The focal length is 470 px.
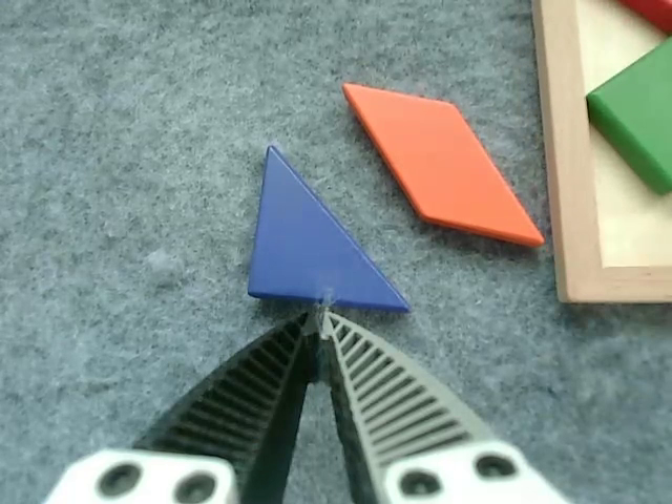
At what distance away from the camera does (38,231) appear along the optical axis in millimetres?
155

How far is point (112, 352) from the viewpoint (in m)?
0.14

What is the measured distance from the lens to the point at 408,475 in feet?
0.23

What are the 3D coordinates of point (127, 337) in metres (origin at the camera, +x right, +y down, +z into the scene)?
(-0.064, 0.026, 0.144)

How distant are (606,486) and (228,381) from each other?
4.02 inches

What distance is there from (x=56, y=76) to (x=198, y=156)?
2.46 inches

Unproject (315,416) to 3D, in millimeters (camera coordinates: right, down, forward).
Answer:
(-6, 47, 135)

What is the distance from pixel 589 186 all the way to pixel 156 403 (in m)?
0.14

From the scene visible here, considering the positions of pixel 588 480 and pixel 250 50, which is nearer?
pixel 588 480

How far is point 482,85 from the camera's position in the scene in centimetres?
14.6

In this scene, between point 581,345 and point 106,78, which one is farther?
point 106,78

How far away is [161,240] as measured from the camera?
0.489ft

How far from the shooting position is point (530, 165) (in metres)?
0.14

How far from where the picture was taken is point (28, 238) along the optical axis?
0.15 meters

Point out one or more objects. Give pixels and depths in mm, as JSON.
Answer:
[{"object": "dark blue triangle", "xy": [311, 247], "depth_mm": 134}, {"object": "orange parallelogram", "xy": [441, 164], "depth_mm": 134}]

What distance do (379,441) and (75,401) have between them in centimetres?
10.7

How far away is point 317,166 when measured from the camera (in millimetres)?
148
